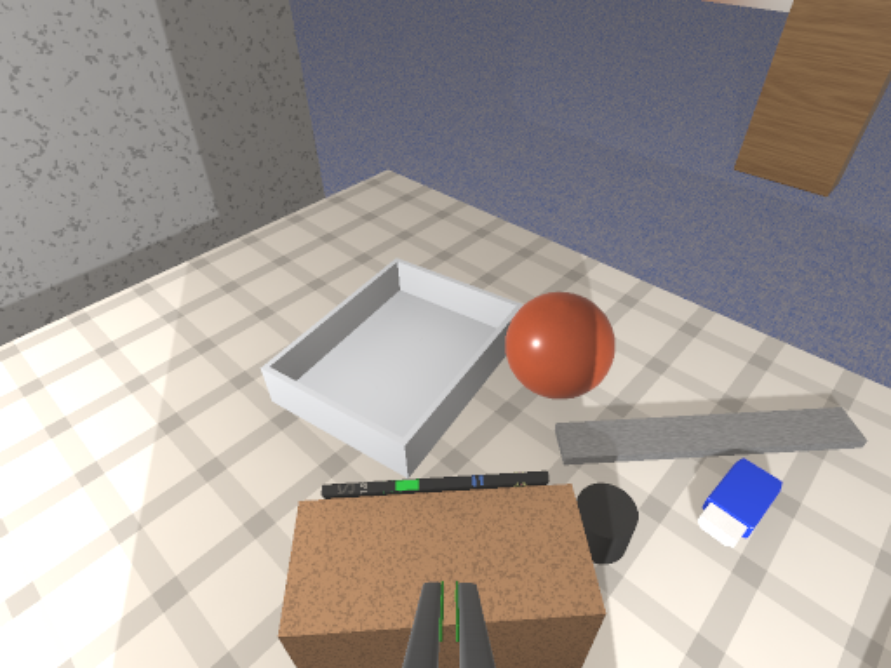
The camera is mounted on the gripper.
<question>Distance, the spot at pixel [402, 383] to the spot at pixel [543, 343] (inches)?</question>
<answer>4.0 inches</answer>
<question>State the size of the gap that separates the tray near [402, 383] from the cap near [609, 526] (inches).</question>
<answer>3.5 inches</answer>
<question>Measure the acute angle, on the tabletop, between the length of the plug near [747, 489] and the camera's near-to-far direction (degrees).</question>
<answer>48 degrees</answer>
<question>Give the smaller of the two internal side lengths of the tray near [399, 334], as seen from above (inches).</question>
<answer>4.0 inches</answer>
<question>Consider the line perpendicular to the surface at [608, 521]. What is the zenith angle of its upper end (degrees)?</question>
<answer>0 degrees</answer>
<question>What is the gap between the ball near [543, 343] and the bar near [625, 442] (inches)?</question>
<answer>0.5 inches</answer>
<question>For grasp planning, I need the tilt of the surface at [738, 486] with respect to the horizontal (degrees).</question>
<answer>0 degrees</answer>
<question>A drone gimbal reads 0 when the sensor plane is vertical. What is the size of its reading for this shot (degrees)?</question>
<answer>42 degrees</answer>
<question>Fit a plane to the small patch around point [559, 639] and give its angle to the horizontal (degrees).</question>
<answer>90 degrees</answer>
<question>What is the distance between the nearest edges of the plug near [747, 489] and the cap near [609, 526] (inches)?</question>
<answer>1.5 inches</answer>
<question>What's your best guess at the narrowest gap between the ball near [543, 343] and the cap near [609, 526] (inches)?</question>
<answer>2.4 inches</answer>
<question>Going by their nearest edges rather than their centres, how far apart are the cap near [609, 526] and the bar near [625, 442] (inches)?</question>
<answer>1.2 inches</answer>
